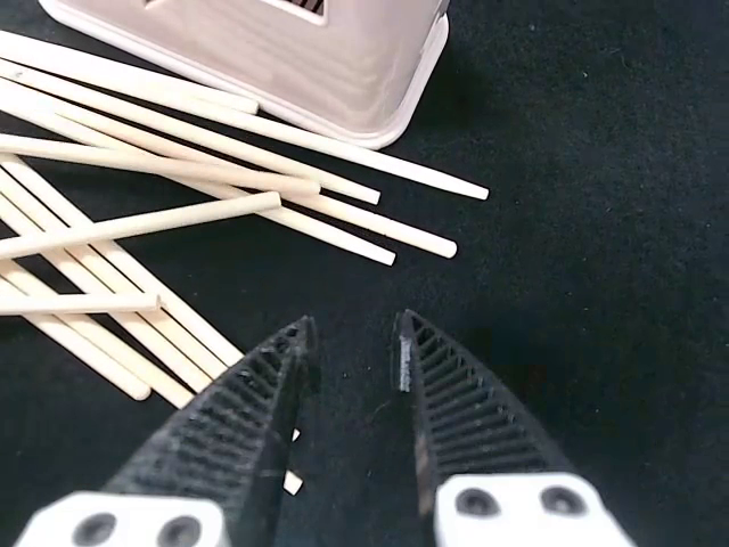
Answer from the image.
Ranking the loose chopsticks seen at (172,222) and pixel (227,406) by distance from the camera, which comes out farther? the loose chopsticks seen at (172,222)
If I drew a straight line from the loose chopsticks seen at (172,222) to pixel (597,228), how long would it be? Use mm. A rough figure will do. around 148 millimeters
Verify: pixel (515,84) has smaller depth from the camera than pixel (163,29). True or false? false
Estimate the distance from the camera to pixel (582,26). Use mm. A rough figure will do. around 204 millimeters
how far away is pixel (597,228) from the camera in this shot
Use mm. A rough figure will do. around 185 millimeters
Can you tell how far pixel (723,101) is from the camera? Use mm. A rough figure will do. around 201 millimeters
